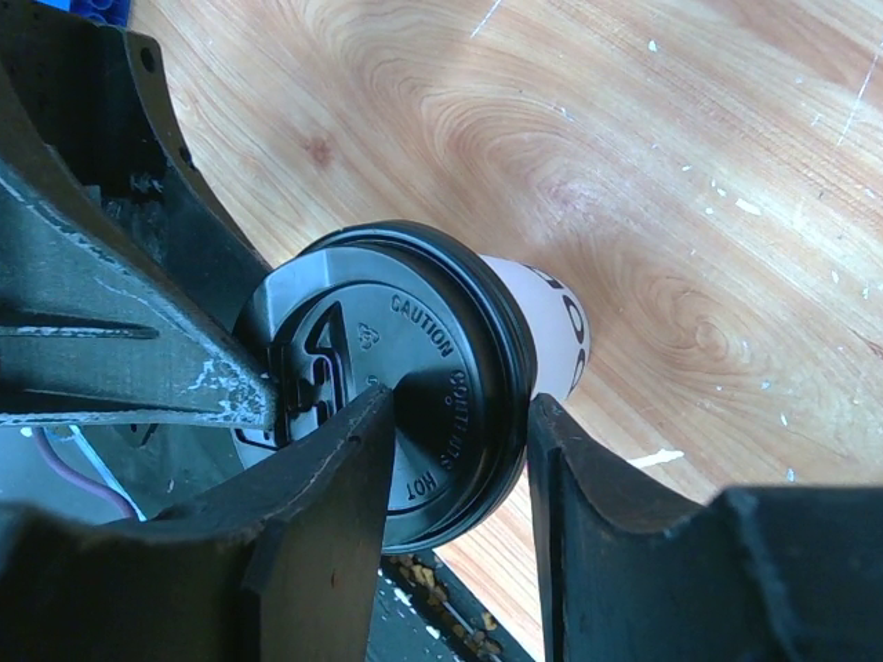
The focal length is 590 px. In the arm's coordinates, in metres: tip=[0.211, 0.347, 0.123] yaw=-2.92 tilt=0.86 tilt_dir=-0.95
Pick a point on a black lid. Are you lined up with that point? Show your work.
Black lid: pixel (385, 309)
Spot straight below the gripper: (460, 399)
Gap right in the image ≈ -0.016 m
Gap up in the image ≈ 0.023 m
Image right, in the arm's axes = (cos(yaw), sin(yaw)) = (cos(-2.92), sin(-2.92)) = (-0.976, -0.220)
Image up, in the arm's axes = (-sin(yaw), cos(yaw)) = (0.220, -0.976)
Move = gap right · image right + gap up · image up = -0.016 · (-0.976, -0.220) + 0.023 · (0.220, -0.976) = (0.021, -0.019) m
Target = tip + move = (0.211, 0.347) + (0.021, -0.019) = (0.232, 0.328) m
Distance to move = √(0.021² + (-0.019)²) = 0.028 m
Lined up (within 0.02 m)? 0.028 ≥ 0.02, so no
